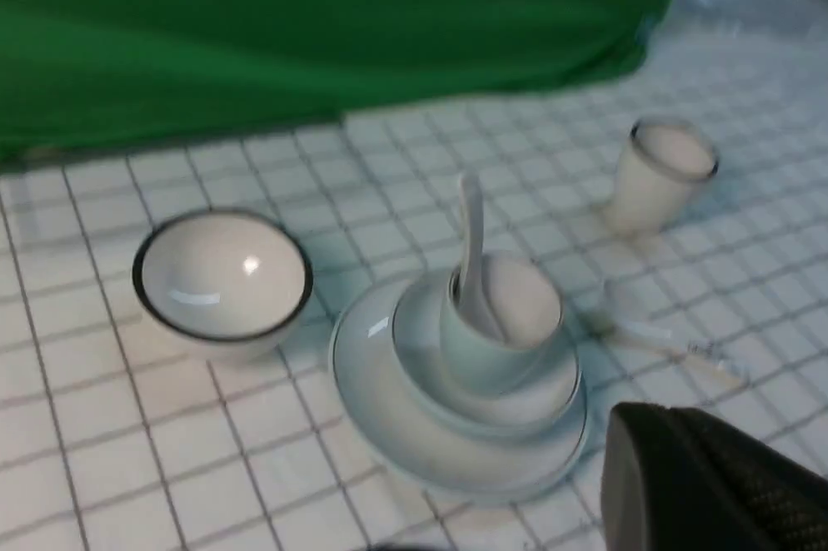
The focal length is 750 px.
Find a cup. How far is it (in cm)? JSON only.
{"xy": [669, 161], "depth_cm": 66.3}
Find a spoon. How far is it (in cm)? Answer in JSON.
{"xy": [621, 302], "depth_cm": 60.6}
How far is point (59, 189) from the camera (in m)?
0.571
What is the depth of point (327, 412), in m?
0.487
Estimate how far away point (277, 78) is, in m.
0.648
